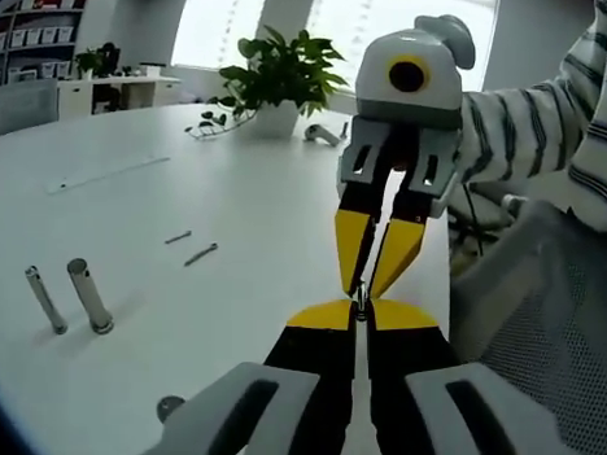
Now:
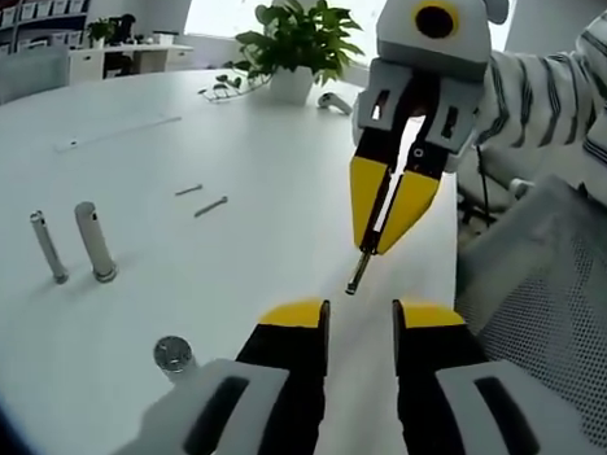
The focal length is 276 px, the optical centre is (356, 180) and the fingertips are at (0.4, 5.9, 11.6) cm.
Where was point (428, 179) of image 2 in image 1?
[414, 225]
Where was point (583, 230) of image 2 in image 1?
[574, 255]
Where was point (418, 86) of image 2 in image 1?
[396, 139]
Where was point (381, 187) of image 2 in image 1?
[365, 237]
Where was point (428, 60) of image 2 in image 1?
[404, 113]
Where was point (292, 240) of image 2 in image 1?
[282, 286]
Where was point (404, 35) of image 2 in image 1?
[379, 92]
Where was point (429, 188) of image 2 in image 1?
[416, 233]
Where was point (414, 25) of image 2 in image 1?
[388, 81]
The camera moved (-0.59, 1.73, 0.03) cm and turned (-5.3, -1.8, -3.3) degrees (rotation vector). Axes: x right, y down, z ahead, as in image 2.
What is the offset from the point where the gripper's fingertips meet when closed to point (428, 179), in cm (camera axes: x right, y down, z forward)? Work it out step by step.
Same point in image 1: (414, 225)
Lens distortion: too large to triangulate
Depth by eye: about 14.2 cm
Right of the camera = (x - centre x) * depth / focal length = (428 - 356) * 14.2 / 276 = 3.7 cm
Down from the camera = (y - centre y) * depth / focal length = (179 - 180) * 14.2 / 276 = -0.1 cm
From the fingertips = (right, down, depth) - fingertips = (3.7, -0.1, 14.2) - (0.4, 5.9, 11.6) = (3.3, -6.0, 2.6) cm
Would closing now pinch that exact spot? no
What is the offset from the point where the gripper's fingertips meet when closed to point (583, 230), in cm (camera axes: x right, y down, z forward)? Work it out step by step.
Same point in image 1: (574, 255)
Lens distortion: too large to triangulate
Depth by eye: about 19.7 cm
Right of the camera: about 22.1 cm
Down from the camera: about 4.8 cm
From the fingertips = (right, down, depth) - fingertips = (22.1, 4.8, 19.7) - (0.4, 5.9, 11.6) = (21.7, -1.1, 8.1) cm
Would closing now pinch that exact spot? no
